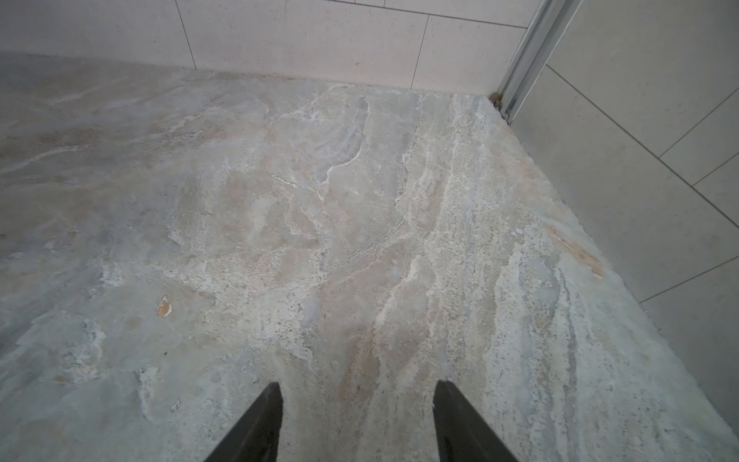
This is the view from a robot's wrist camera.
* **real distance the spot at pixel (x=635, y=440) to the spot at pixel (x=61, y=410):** 30cm
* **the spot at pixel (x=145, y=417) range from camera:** 13cm
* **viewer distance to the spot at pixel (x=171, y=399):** 13cm
